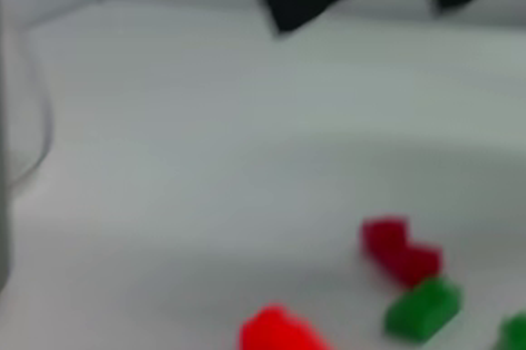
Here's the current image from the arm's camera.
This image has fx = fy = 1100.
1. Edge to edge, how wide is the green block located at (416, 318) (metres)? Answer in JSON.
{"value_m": 0.017}
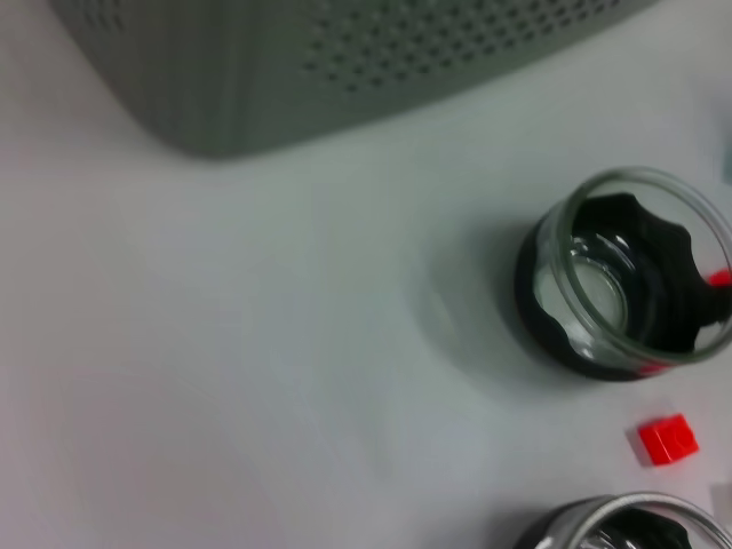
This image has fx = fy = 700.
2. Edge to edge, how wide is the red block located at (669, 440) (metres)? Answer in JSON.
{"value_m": 0.018}
